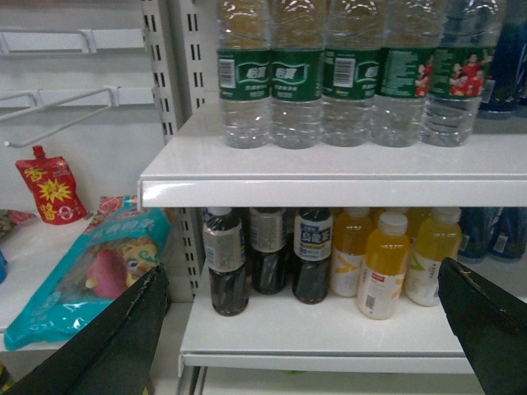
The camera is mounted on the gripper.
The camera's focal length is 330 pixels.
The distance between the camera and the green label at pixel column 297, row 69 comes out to 37 centimeters.
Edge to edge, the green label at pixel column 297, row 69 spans 6 centimeters.
